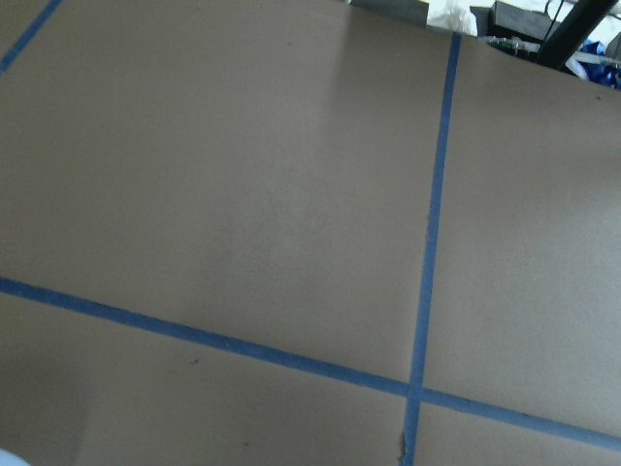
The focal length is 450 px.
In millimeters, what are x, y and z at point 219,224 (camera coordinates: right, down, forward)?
(-73, -5, 356)

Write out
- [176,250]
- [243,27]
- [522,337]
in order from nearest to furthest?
[176,250]
[522,337]
[243,27]

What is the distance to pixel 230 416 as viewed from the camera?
298 mm

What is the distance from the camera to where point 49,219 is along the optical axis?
0.331 m

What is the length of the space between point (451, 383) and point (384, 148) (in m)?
0.213

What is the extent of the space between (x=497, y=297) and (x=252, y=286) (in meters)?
0.204

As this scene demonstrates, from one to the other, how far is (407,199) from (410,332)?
0.392 ft

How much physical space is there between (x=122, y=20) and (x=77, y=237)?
0.745 ft

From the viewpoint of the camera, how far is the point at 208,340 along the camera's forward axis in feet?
1.036

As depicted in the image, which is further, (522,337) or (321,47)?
(321,47)

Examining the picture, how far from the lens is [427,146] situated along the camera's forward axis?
0.432m

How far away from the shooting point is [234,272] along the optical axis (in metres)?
0.341

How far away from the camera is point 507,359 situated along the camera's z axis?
0.354 metres

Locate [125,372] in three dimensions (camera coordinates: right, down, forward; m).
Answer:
(-0.123, 0.093, 0.297)

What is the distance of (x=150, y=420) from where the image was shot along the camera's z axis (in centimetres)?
28.7

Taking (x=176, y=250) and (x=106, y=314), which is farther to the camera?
(x=176, y=250)

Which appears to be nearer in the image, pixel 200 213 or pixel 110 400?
pixel 110 400

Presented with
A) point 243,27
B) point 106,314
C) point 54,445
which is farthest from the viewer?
point 243,27

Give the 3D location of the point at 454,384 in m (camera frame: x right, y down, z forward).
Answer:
(0.107, 0.115, 0.337)

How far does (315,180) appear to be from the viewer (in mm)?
391

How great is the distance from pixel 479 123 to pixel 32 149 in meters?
0.408

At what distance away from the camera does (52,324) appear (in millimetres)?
300

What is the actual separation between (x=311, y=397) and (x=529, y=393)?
171 mm
